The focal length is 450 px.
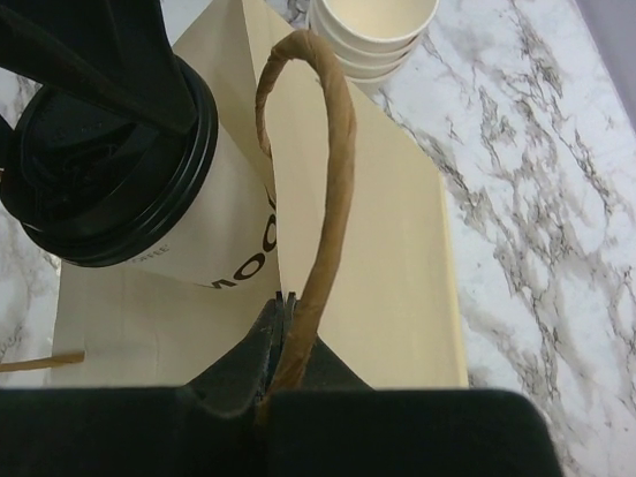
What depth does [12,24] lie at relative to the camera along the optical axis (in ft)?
0.260

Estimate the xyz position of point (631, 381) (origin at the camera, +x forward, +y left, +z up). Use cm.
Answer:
(47.7, -33.2, -15.2)

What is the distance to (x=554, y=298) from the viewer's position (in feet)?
1.568

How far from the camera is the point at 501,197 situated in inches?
19.22

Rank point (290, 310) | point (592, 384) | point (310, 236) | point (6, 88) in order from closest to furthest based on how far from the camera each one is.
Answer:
1. point (290, 310)
2. point (310, 236)
3. point (6, 88)
4. point (592, 384)

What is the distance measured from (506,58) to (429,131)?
0.139 metres

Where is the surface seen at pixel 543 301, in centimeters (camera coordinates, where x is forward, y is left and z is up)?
(47.5, -23.5, -6.6)

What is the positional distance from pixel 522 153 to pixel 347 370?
48.5 centimetres

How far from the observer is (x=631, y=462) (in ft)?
1.509

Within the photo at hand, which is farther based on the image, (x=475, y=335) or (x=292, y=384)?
(x=475, y=335)

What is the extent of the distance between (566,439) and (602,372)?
8.1 centimetres

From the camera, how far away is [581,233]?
499mm

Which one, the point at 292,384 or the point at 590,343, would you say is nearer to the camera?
the point at 292,384

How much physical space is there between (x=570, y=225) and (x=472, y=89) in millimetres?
184

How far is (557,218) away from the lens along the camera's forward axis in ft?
1.630

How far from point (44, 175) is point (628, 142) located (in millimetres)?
602

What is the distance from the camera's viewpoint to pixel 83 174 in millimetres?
148

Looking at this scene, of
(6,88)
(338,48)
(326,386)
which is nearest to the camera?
(326,386)

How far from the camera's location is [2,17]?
7.7cm

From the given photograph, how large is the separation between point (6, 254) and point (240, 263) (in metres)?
0.310

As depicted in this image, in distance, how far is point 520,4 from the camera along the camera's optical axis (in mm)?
542

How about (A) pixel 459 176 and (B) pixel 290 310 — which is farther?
(A) pixel 459 176

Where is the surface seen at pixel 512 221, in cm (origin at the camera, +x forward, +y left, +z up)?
(48.5, -20.6, 1.7)
